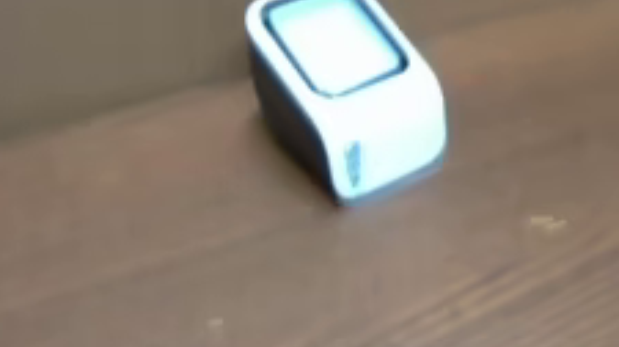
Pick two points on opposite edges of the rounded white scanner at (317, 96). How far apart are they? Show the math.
True size ≈ 11.0 cm
Edges: (266, 122), (414, 48)
Size in the image = √((414 − 266)² + (122 − 48)²) = 165 px
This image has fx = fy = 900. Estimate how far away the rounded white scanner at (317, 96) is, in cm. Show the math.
Depth = focal length × true size ÷ size in the image = 900 × 11.0 ÷ 165 = 60.0 cm
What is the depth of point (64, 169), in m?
0.588
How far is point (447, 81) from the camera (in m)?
0.671
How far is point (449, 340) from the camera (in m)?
0.502
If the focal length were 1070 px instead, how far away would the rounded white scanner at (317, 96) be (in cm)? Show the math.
Depth = focal length × true size ÷ size in the image = 1070 × 11.0 ÷ 165 = 71.3 cm
